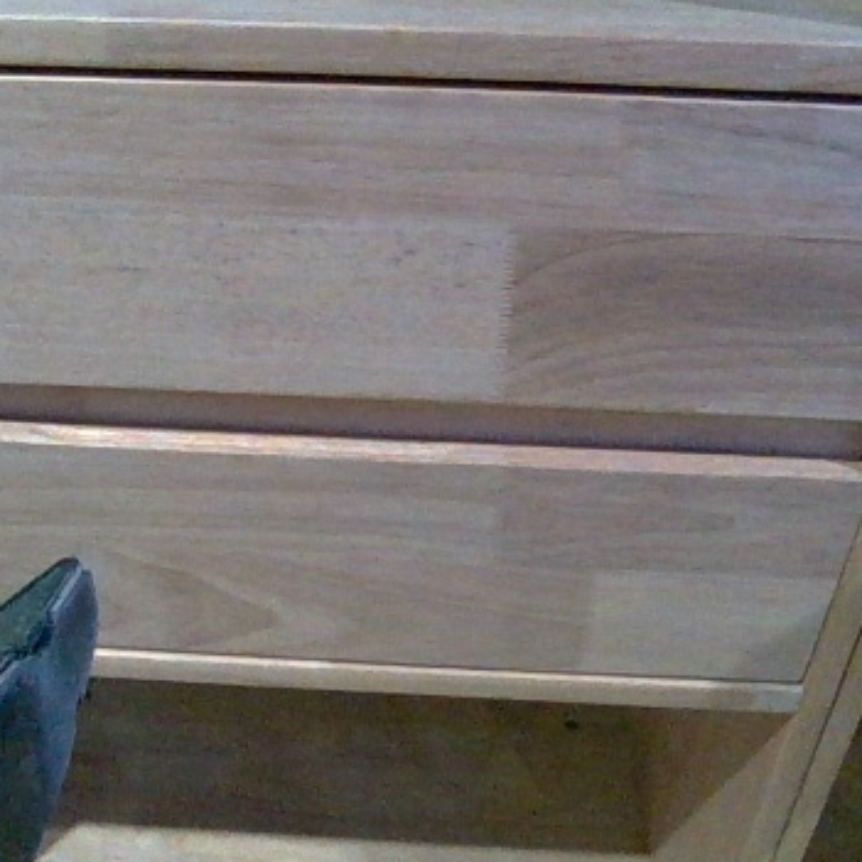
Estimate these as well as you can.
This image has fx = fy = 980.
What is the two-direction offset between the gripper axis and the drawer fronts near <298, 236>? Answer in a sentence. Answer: Move the gripper 4.6 centimetres left and 6.7 centimetres down.
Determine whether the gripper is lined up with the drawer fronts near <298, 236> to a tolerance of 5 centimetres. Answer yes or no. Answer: no
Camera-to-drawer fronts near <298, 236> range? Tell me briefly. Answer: About 38.3 centimetres from the camera.
